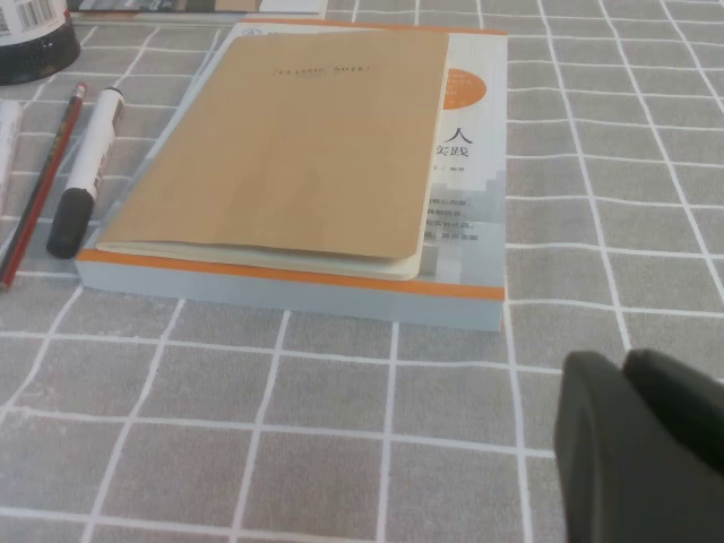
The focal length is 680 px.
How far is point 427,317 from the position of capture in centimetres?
28.9

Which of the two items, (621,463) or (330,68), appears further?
(330,68)

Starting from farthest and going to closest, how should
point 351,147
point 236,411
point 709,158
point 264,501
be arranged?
point 709,158
point 351,147
point 236,411
point 264,501

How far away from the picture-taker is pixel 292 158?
0.336m

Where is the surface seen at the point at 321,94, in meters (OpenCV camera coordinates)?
(-0.017, -0.102, 0.379)

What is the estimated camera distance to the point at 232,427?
0.255 m

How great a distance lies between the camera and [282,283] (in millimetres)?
289

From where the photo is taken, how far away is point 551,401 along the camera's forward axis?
262mm

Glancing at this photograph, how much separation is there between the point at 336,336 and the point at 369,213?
0.188 feet

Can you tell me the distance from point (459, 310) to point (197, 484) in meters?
0.123

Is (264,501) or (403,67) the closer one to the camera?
(264,501)

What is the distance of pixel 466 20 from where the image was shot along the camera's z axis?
0.511m

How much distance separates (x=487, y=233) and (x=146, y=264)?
151 millimetres

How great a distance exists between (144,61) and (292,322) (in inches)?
10.69

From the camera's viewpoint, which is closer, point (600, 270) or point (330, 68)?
point (600, 270)

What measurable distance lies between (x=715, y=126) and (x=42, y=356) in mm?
382

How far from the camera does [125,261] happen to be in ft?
0.976

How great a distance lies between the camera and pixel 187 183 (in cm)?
32.5

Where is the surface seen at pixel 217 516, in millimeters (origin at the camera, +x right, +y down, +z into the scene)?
(-45, 79, 230)

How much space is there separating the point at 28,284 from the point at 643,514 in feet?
0.987

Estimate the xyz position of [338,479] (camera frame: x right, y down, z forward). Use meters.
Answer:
(-0.005, 0.070, 0.239)

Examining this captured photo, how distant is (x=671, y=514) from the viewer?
66 mm

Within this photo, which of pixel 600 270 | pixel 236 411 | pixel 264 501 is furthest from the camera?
pixel 600 270
